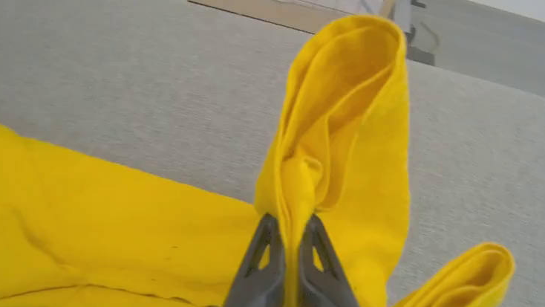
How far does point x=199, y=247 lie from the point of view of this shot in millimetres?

around 218 millimetres

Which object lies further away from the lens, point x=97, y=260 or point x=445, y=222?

point x=445, y=222

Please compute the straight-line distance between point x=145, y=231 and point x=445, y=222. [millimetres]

around 201 millimetres

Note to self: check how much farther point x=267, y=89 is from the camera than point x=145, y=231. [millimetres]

around 84 millimetres

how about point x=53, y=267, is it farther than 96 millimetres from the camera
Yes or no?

yes

